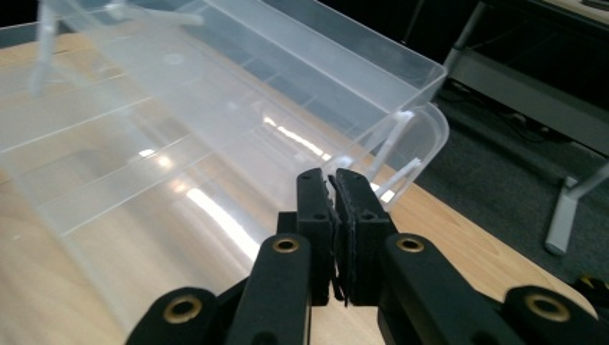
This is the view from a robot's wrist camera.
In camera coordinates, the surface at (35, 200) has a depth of 12.0 inches.
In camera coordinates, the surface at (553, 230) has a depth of 48.9 inches.
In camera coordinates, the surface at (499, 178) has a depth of 56.8 inches.
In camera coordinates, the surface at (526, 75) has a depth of 52.4 inches.
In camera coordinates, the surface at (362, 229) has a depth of 3.0 inches.
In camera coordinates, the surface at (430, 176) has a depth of 54.6 inches.
